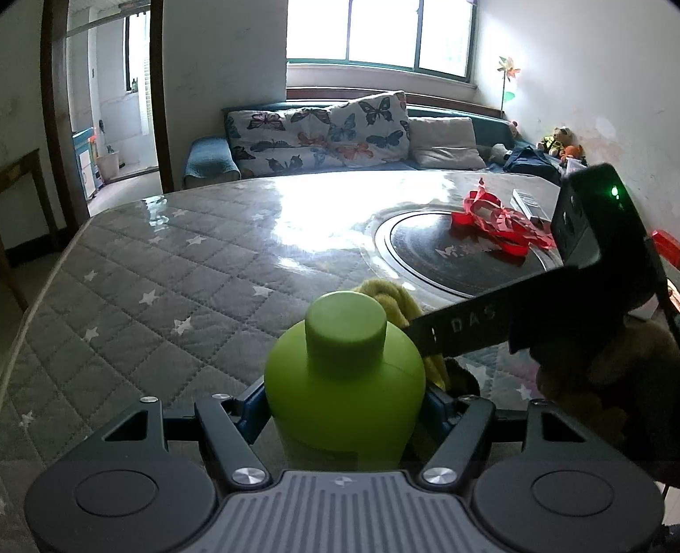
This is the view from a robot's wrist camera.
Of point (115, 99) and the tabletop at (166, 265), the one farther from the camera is point (115, 99).
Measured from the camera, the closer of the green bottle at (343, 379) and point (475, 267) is the green bottle at (343, 379).
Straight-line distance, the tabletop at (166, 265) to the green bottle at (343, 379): 328 mm.
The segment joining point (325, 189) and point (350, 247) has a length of 211 mm.
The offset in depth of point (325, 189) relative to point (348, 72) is -1866 mm.
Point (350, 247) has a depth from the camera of 402 mm.
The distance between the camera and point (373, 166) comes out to 1894 mm.
